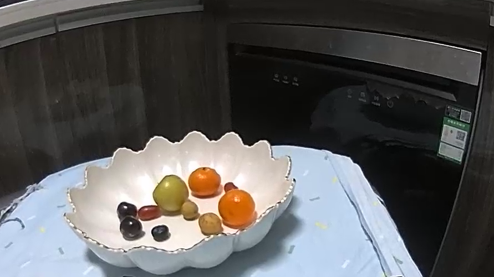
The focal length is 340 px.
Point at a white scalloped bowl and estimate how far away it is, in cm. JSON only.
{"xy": [129, 176], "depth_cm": 48.6}
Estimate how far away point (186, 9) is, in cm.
71.7
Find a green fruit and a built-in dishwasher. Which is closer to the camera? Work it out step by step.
Green fruit: pixel (172, 191), depth ~ 43.0 cm
Built-in dishwasher: pixel (391, 103), depth ~ 52.2 cm
Depths: 43.0 < 52.2
Closer: green fruit
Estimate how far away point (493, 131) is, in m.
0.40
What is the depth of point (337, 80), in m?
0.59
